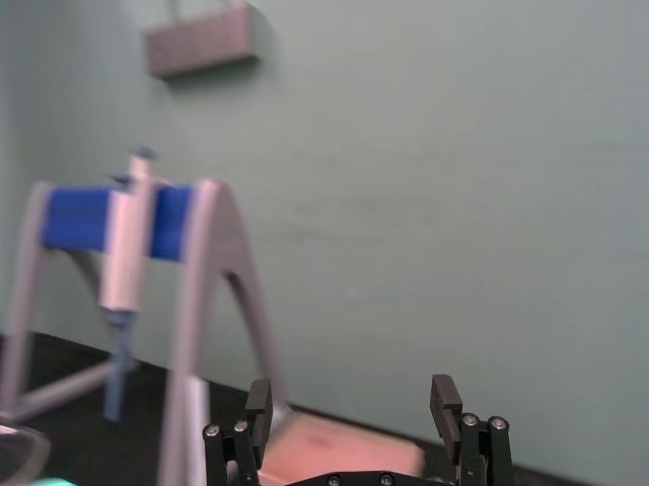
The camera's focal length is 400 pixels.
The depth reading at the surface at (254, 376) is 86.6 cm.
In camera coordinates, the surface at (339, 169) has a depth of 70.1 cm.
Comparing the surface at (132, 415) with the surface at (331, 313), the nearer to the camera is the surface at (132, 415).
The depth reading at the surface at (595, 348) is 57.5 cm.
